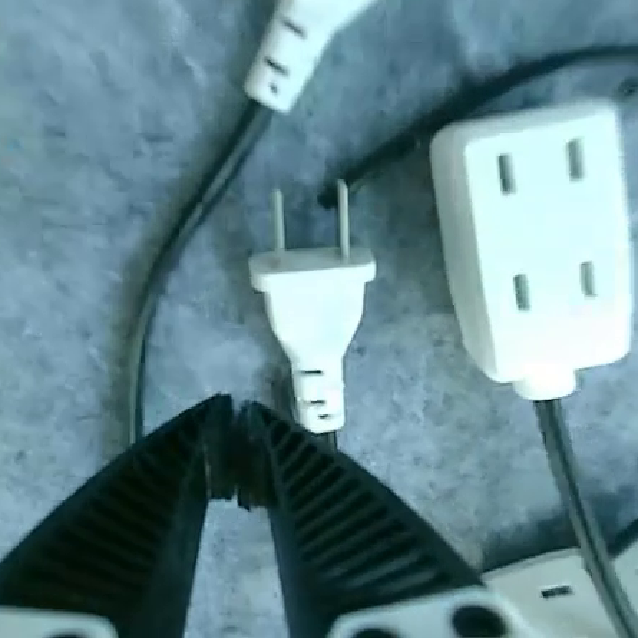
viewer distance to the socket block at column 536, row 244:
11.4 centimeters.
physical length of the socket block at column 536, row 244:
5.5 centimeters.
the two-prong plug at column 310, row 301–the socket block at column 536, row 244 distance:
4.2 centimeters.
